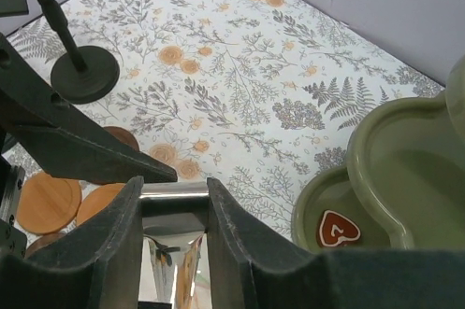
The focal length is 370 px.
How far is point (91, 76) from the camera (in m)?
0.567
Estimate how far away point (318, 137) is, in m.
0.497
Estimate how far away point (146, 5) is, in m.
0.659
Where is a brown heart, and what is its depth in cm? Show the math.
Pixel: (339, 231)
Opposite edges: (318, 228), (359, 228)
Apparent span = 359 − 318 = 41 px
Actual span ≈ 4.7 cm
Depth = focal length × actual span ÷ apparent span = 370 × 4.7 ÷ 41 = 42.4 cm
